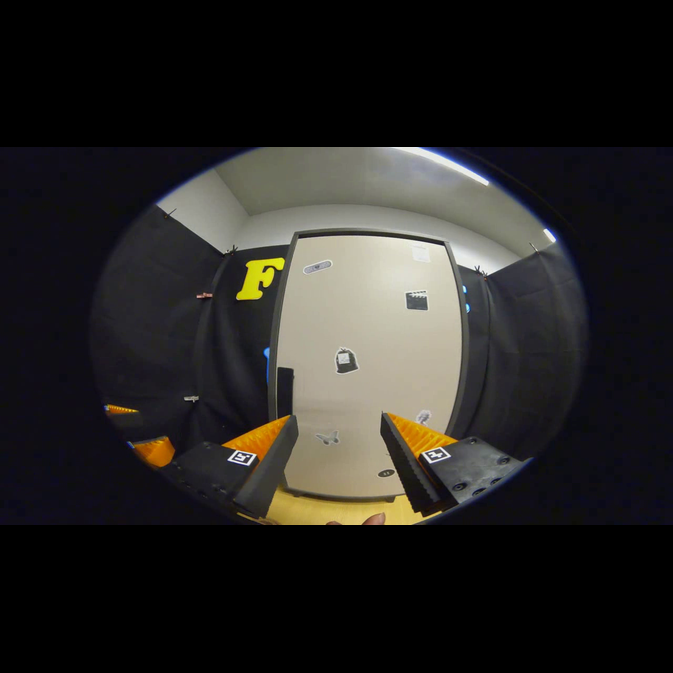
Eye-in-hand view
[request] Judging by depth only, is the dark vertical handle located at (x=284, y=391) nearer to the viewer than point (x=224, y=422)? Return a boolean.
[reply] true
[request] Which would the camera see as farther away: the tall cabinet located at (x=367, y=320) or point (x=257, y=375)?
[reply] point (x=257, y=375)
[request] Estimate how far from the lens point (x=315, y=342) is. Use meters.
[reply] approximately 0.268 m
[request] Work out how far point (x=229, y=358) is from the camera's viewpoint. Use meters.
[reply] approximately 0.719 m
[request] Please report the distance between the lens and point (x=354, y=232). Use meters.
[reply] approximately 0.272 m
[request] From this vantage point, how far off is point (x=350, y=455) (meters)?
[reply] approximately 0.246 m
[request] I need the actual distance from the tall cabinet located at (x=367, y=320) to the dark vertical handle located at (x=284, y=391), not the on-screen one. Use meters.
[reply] approximately 0.190 m
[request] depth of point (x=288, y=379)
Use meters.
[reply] approximately 0.263 m
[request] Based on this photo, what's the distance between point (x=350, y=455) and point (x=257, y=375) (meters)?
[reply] approximately 0.659 m
